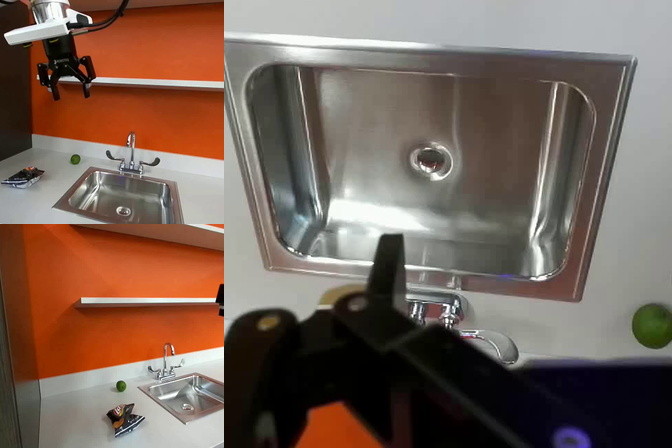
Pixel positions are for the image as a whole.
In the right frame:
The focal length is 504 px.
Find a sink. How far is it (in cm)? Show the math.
Position in the image: (596, 179)
Edge pixels: (238, 156), (607, 179)
Apparent span = √((607 − 238)² + (179 − 156)²) = 370 px
Physical span ≈ 47.9 cm
Distance from the camera = focal length × physical span ÷ apparent span = 504 × 47.9 ÷ 370 = 65.2 cm
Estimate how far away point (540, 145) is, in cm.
71.0
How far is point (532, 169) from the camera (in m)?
0.73
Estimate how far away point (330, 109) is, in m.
0.73
